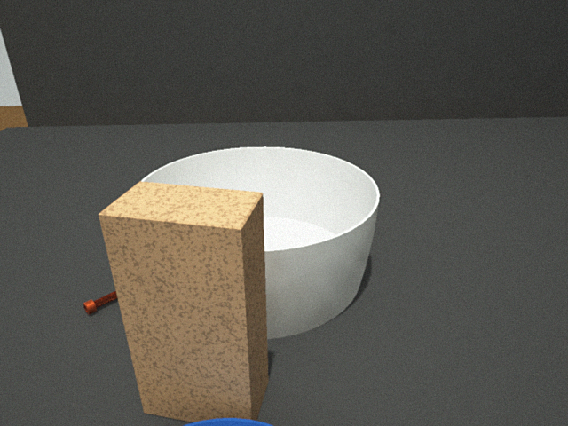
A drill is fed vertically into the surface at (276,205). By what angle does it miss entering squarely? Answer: approximately 82°
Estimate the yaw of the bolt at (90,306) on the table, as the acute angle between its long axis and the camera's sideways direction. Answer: approximately 45°
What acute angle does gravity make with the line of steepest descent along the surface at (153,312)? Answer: approximately 0°
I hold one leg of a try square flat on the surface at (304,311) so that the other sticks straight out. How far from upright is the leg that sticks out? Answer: approximately 82°
